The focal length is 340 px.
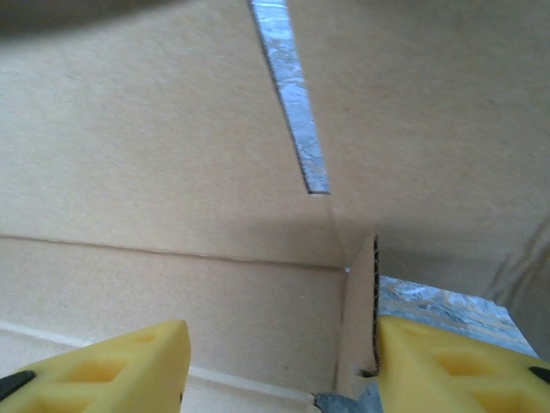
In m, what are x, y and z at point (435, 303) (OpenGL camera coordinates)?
(0.068, -0.041, -0.142)

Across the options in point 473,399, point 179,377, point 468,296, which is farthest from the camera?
point 468,296

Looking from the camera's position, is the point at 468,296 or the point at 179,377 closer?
the point at 179,377

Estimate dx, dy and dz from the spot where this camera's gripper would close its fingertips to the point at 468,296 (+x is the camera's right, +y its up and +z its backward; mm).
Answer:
(80, -2, -46)

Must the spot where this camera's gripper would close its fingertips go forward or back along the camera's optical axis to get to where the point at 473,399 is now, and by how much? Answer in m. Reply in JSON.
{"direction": "back", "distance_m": 0.038}

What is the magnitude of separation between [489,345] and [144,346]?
7.6cm

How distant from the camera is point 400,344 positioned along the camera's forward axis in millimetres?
73

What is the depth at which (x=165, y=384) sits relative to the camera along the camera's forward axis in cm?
7.6

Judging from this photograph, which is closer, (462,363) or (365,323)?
(462,363)

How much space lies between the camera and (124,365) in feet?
0.232

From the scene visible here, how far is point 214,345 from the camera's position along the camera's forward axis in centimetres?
14.2

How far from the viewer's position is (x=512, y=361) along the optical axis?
0.212 ft

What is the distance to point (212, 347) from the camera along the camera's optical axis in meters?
0.142

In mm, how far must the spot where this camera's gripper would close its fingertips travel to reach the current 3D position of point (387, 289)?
74

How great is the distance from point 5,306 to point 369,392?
7.68 inches

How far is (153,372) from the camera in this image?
0.229 feet

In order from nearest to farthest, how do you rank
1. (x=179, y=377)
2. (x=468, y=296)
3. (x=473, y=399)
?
(x=473, y=399), (x=179, y=377), (x=468, y=296)

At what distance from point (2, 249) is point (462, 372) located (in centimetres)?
24.5

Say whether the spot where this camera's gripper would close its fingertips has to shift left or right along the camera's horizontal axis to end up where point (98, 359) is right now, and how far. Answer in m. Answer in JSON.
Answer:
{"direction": "left", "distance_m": 0.039}

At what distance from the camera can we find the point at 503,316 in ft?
0.440

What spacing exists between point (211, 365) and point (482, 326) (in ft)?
0.367

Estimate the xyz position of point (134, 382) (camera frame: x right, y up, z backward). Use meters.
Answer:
(-0.026, -0.033, -0.062)

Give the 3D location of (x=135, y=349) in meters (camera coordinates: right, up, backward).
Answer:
(-0.031, -0.031, -0.073)

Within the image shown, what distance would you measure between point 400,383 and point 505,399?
0.067ft

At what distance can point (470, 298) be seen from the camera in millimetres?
139
